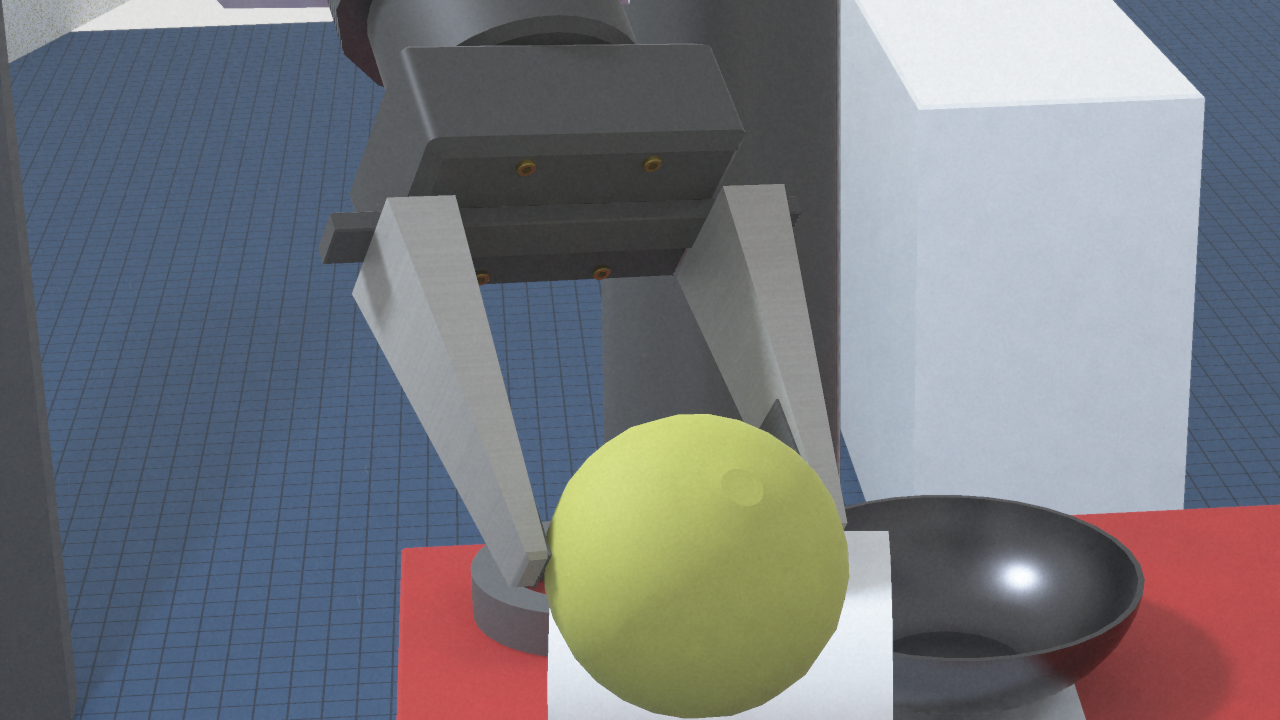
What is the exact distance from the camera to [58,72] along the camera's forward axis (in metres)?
5.46

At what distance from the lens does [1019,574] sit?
138.0cm

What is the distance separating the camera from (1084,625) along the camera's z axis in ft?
4.39

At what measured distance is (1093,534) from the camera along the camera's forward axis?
4.447 feet

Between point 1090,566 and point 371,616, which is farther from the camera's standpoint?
point 371,616

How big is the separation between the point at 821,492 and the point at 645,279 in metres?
0.30

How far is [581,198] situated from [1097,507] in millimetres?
2445

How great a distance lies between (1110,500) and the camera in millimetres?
3075

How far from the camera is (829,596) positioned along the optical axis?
2.049 ft

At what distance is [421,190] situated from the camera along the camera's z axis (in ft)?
2.22

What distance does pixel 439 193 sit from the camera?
67.8cm

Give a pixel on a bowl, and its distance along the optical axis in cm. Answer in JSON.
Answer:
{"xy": [997, 599], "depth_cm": 137.8}

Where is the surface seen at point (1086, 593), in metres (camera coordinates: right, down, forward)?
(0.218, 0.114, 1.350)

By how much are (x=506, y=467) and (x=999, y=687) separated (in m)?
0.65

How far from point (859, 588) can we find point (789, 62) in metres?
0.18

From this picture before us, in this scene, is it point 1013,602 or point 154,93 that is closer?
point 1013,602

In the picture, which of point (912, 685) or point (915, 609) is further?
point (915, 609)

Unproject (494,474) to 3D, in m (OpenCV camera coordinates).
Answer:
(-0.033, 0.026, 0.635)
